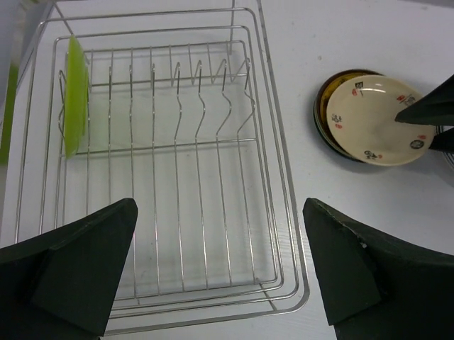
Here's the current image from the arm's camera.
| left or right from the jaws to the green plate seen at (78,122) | Left. |
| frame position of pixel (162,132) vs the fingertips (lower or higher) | Higher. |
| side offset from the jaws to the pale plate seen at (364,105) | 22 centimetres to the right. |
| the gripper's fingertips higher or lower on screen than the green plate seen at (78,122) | Lower. |
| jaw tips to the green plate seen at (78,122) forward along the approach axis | 20 centimetres. |
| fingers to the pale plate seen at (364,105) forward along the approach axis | 26 centimetres. |
